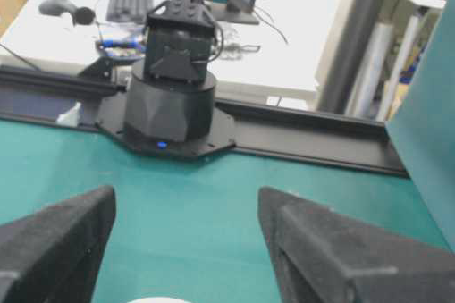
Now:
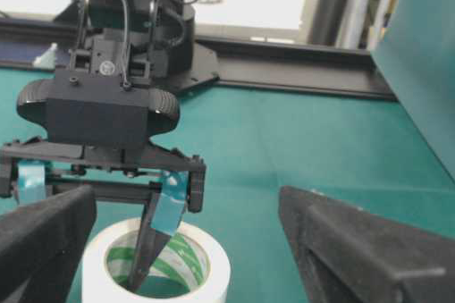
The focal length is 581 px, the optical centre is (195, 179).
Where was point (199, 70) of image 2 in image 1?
[216, 135]
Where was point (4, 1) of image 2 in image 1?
[30, 49]
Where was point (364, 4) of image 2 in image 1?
[380, 61]
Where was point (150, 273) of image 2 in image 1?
out of view
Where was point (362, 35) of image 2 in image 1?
[377, 90]
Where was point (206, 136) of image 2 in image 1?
[219, 206]
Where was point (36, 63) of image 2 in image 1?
[59, 121]
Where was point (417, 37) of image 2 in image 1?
[431, 117]
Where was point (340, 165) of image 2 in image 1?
hidden
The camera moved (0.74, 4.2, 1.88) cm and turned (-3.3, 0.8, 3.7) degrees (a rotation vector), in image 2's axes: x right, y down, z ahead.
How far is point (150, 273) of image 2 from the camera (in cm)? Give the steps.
Same point in image 1: out of view, so can't triangulate
Depth by eye ≈ 48.3 cm
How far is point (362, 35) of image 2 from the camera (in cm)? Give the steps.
Same point in image 1: (377, 90)
Lens distortion: small
Corrected for the turn = (377, 90) rotated by (3.3, -0.8, -3.7) degrees = (363, 44)
Parallax in y = 44 - 35 = 9 px, too small to triangulate
Depth by eye ≈ 271.9 cm
